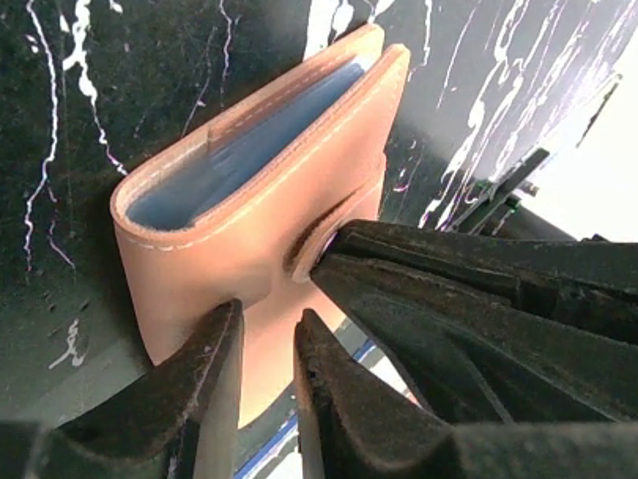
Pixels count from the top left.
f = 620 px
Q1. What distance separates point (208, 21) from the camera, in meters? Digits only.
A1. 0.102

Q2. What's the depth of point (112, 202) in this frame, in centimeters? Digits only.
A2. 10.3

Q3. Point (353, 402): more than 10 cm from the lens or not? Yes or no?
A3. No

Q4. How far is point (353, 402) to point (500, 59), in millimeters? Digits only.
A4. 213

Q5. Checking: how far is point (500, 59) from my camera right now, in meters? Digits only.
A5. 0.262

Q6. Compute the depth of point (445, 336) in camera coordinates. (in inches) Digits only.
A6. 5.4

